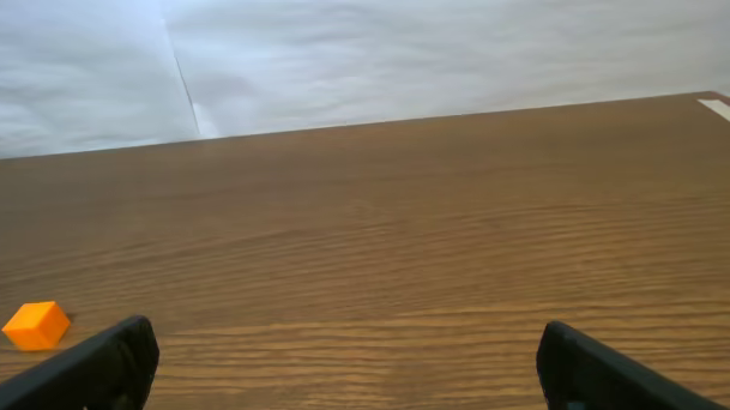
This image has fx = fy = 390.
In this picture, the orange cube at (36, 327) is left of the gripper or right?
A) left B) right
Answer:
A
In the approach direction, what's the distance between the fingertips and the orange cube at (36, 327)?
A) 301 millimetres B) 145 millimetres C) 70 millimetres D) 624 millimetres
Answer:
B
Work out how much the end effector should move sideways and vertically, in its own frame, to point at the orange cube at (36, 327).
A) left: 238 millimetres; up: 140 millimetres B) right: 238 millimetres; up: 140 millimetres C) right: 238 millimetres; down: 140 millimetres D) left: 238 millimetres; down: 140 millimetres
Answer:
D
